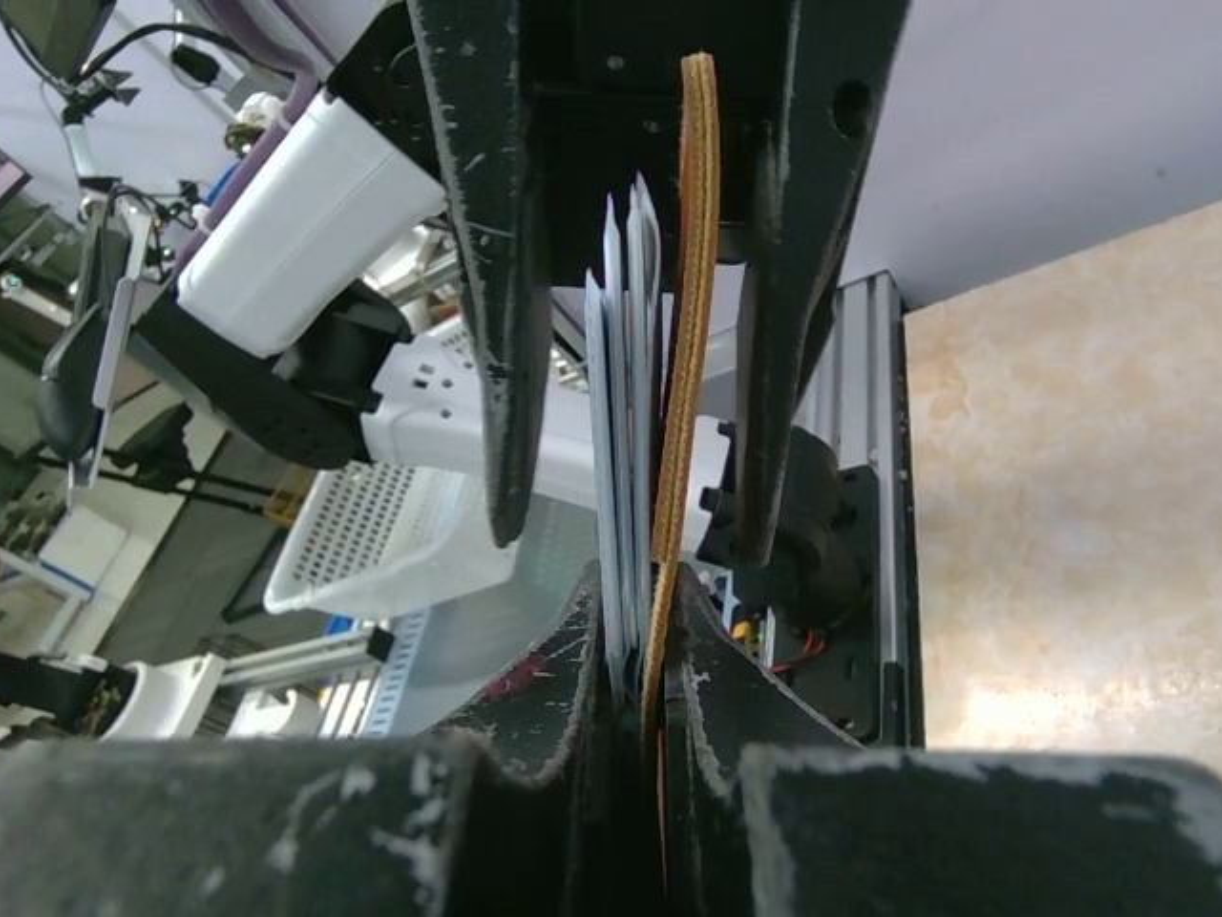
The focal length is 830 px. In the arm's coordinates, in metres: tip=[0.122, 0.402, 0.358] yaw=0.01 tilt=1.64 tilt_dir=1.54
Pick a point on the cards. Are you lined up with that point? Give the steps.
Cards: at (621, 402)
Going straight down, the gripper lands: below the picture
Error right in the picture: about 0.024 m
Error up in the picture: about -0.007 m (measured parallel to the ground, though from here the point appears above the landing spot)
Picture right, in the arm's axes = (cos(yaw), sin(yaw)) = (cos(0.01), sin(0.01)) = (1.000, 0.010)
Picture up, in the arm's axes = (-sin(yaw), cos(yaw)) = (-0.010, 1.000)
Move = error right * picture right + error up * picture up = 0.024 * (1.000, 0.010) + (-0.007) * (-0.010, 1.000) = (0.024, -0.007) m
Target = tip + move = (0.122, 0.402) + (0.024, -0.007) = (0.146, 0.395) m
Distance to move = sqrt(0.024^2 + (-0.007)^2) = 0.025 m
Lined up (within 0.02 m)? 0.025 >= 0.02, so no
